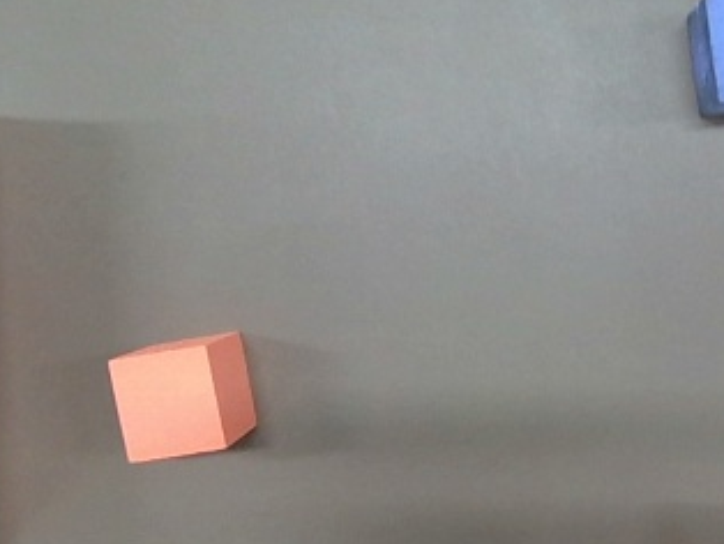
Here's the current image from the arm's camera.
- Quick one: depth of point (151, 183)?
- Around 59.5 cm.
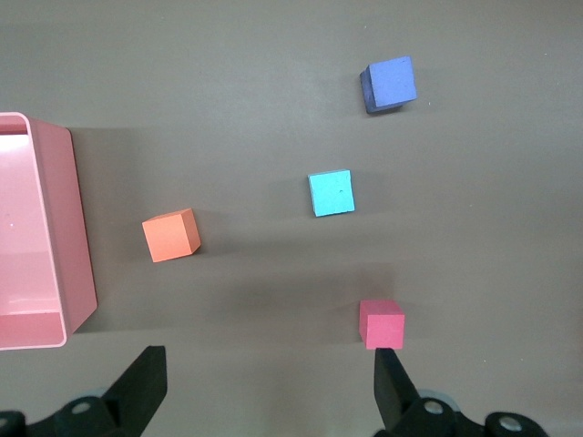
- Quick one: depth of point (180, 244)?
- Around 52.0 cm.
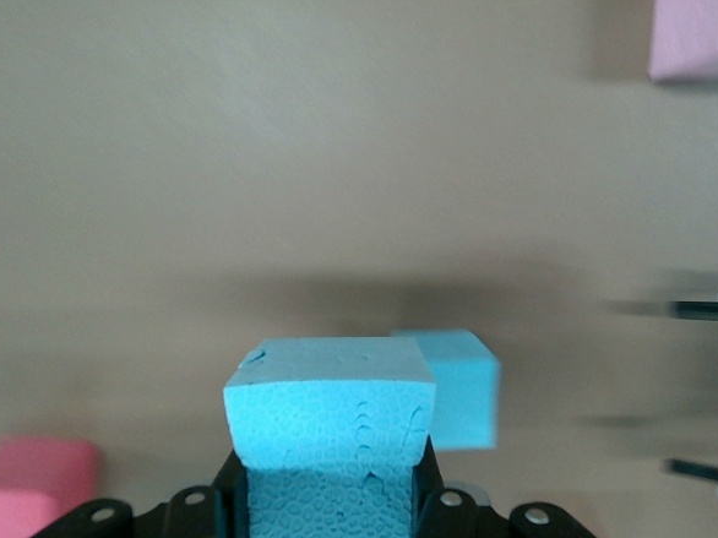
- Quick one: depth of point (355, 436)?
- Around 13.7 cm.
